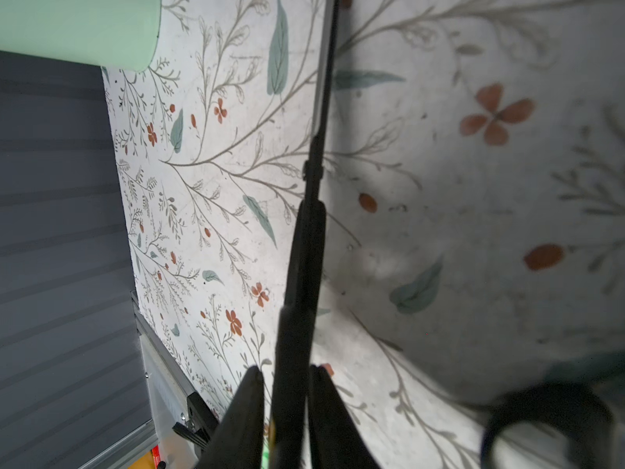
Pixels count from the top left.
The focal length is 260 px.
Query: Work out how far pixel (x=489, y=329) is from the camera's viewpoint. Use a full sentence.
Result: Pixel (x=489, y=329) appears at a camera distance of 84mm.
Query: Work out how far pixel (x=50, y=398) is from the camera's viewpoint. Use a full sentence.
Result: Pixel (x=50, y=398) appears at a camera distance of 357mm.
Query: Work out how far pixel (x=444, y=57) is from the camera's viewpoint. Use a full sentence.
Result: Pixel (x=444, y=57) appears at a camera distance of 75mm.
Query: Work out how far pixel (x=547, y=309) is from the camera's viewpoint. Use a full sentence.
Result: Pixel (x=547, y=309) appears at a camera distance of 74mm.
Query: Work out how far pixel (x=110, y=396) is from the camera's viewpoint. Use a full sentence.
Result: Pixel (x=110, y=396) appears at a camera distance of 423mm.
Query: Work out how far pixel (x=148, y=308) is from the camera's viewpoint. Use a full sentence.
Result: Pixel (x=148, y=308) appears at a camera distance of 333mm.
